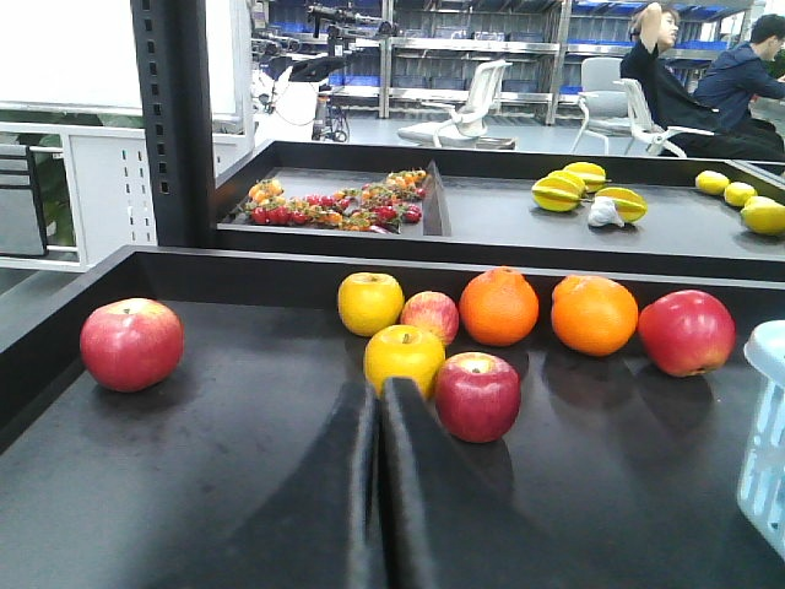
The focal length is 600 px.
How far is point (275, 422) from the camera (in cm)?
58.0
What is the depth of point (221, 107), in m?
1.430
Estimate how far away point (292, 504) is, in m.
0.073
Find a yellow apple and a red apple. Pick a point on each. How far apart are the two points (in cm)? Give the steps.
Yellow apple: pixel (404, 356), depth ≈ 58.2 cm
Red apple: pixel (477, 395), depth ≈ 53.5 cm
Offset across the image ≈ 6.9 cm
Depth offset = 58.2 − 53.5 = 4.7 cm
Total distance = √(offset across the image² + depth offset²) = √(6.9² + 4.7²) = 8.3 cm
